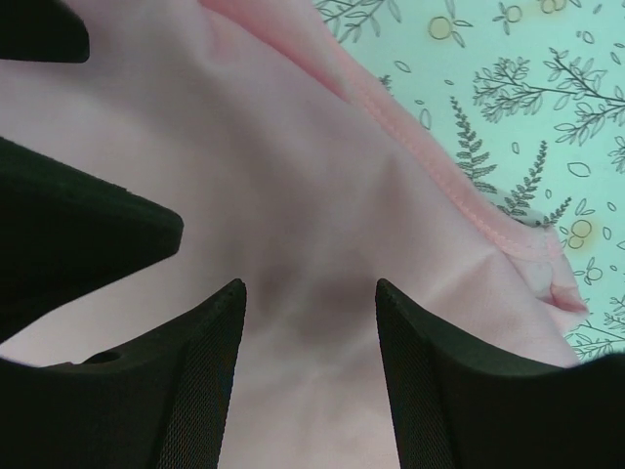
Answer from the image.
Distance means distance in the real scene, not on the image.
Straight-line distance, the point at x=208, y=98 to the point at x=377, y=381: 0.136 m.
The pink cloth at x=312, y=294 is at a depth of 0.162 m.
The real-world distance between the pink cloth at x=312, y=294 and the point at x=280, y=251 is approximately 0.023 m.
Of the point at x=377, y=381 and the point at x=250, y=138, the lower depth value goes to the point at x=250, y=138.
